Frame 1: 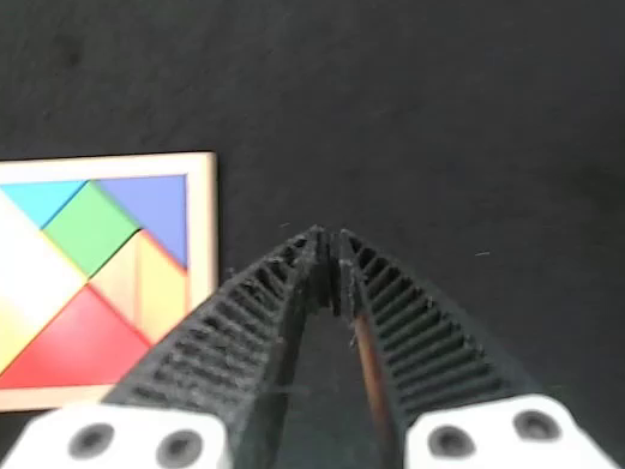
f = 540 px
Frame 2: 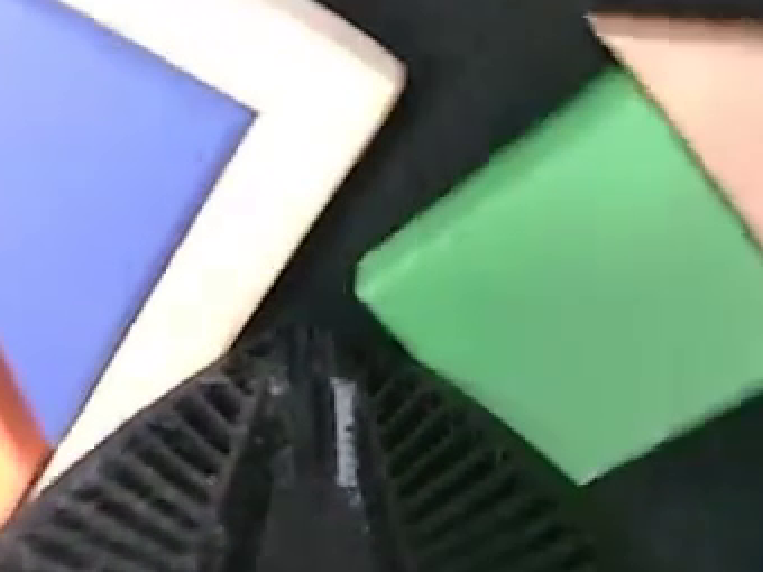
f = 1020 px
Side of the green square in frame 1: left.
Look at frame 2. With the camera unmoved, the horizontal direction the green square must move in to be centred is left.
